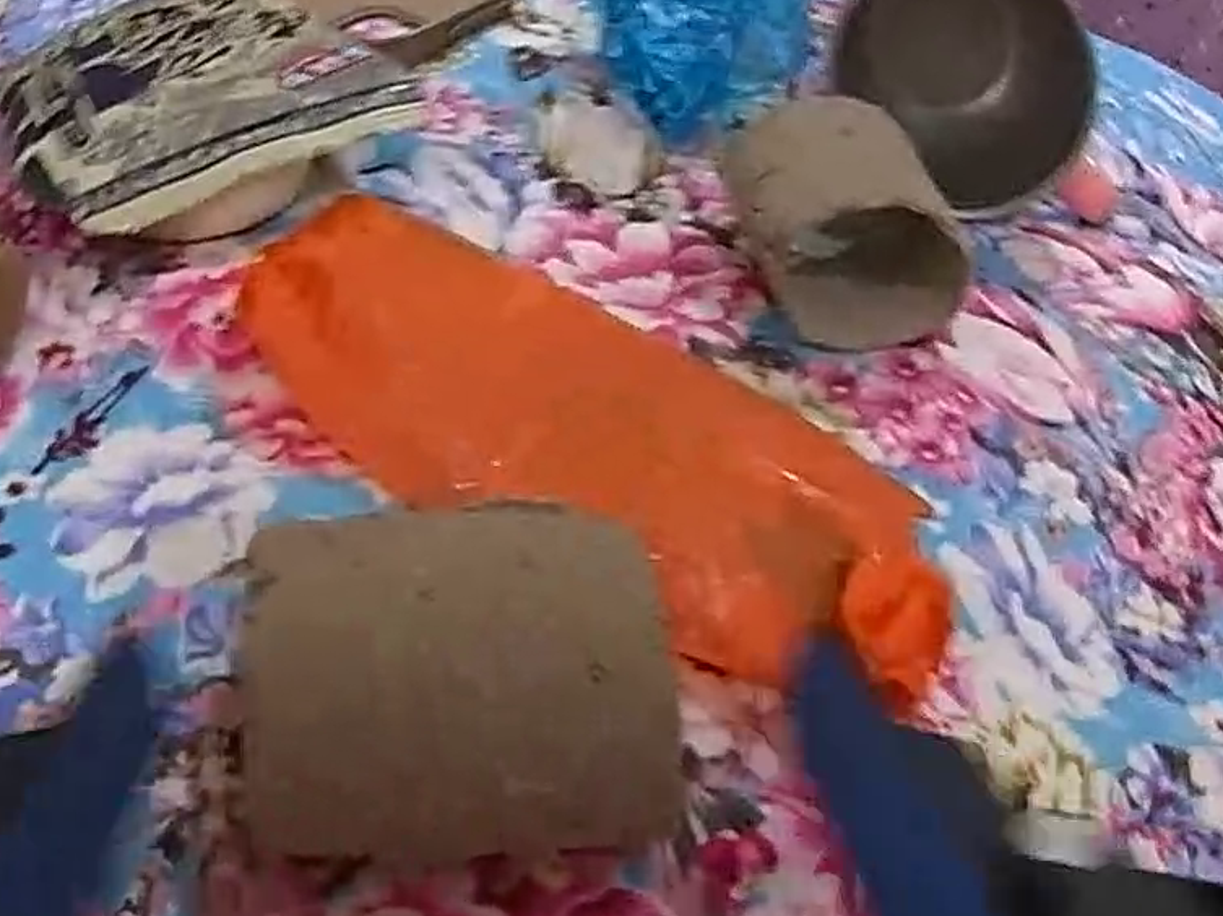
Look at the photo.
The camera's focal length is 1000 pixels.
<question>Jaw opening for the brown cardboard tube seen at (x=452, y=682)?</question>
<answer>5.3 cm or so.</answer>
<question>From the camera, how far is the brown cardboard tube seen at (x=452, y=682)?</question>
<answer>About 11.7 cm.</answer>
